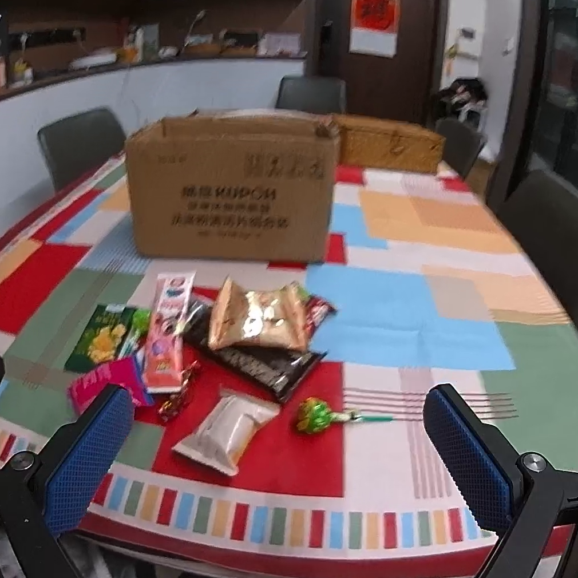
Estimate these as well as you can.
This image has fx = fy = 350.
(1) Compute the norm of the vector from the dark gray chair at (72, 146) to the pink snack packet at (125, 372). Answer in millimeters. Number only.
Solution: 976
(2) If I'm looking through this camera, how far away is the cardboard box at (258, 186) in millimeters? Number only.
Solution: 364
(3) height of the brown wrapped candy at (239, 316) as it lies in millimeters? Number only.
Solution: 53
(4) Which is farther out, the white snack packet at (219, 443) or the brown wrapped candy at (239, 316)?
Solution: brown wrapped candy
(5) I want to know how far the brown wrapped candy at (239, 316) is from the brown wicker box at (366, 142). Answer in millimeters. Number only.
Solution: 592
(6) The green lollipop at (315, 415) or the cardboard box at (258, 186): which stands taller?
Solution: cardboard box
